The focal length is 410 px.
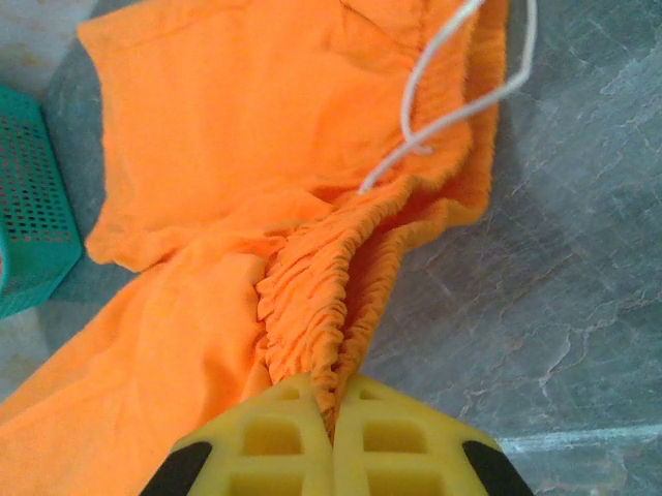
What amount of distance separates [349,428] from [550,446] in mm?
231

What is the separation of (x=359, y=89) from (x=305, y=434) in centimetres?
25.7

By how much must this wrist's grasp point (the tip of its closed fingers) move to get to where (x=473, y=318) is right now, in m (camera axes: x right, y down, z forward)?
(0.089, 0.013, 0.168)

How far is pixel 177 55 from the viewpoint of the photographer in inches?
15.55

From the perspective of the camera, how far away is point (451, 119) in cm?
24.2

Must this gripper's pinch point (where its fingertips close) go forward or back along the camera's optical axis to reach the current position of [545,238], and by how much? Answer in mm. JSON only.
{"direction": "forward", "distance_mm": 140}

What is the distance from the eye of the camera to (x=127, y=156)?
18.04 inches

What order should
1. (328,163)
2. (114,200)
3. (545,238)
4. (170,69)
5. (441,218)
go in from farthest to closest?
(114,200), (170,69), (328,163), (545,238), (441,218)

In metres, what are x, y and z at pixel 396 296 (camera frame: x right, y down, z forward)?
(0.044, 0.037, 0.293)

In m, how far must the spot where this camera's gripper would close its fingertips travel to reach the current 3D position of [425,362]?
0.206

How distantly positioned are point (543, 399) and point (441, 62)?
0.702ft

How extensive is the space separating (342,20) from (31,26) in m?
0.527

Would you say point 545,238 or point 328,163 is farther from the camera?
point 328,163

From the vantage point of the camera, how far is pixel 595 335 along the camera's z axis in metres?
0.222

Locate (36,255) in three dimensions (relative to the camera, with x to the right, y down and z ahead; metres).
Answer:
(-0.386, 0.014, 0.518)

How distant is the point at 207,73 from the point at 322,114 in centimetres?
14.4

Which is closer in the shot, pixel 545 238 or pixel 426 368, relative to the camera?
pixel 545 238

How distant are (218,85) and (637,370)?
37.3 cm

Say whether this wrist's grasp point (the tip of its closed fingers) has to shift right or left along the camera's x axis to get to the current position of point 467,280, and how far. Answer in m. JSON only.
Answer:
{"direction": "right", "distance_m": 0.085}

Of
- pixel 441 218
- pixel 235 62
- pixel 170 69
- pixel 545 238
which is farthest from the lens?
pixel 170 69

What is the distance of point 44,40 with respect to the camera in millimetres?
585

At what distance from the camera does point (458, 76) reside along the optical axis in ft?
0.799

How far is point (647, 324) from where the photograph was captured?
0.684ft

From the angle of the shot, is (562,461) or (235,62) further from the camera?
(235,62)

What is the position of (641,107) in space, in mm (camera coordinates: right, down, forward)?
(156, -70, 204)

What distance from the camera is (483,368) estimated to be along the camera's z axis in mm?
260

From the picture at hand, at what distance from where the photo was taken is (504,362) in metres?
0.252
